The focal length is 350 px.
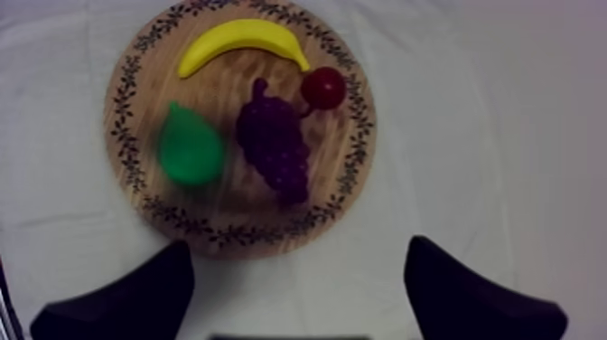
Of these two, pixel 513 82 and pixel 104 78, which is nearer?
pixel 104 78

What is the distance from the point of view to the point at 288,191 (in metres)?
0.340

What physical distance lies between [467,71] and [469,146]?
11.5 centimetres

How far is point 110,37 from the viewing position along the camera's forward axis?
323mm

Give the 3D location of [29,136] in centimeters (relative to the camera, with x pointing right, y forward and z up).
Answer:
(-30.5, 28.5, 3.8)

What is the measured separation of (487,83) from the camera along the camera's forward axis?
0.475 m

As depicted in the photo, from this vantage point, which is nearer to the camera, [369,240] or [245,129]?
[245,129]

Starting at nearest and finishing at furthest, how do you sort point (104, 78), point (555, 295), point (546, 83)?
point (104, 78) → point (546, 83) → point (555, 295)

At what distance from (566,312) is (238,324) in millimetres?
468

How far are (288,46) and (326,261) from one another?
0.240 m

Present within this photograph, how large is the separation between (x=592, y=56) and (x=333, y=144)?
344 millimetres

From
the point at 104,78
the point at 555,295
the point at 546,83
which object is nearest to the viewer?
the point at 104,78

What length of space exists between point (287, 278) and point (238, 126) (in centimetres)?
16.8

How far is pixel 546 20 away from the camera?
355 mm

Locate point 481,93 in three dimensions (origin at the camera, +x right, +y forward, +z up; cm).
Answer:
(25.6, 48.1, 11.8)

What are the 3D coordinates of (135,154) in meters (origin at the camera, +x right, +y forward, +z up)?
(-0.178, 0.318, 0.017)

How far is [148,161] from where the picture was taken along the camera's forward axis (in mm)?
323

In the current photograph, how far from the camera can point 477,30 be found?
46.3 cm

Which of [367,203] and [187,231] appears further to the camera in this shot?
[367,203]

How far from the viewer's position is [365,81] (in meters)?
0.406

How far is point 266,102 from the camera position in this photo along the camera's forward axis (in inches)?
12.97

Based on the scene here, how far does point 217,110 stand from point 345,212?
176 mm

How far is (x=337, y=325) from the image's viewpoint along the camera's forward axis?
380 mm
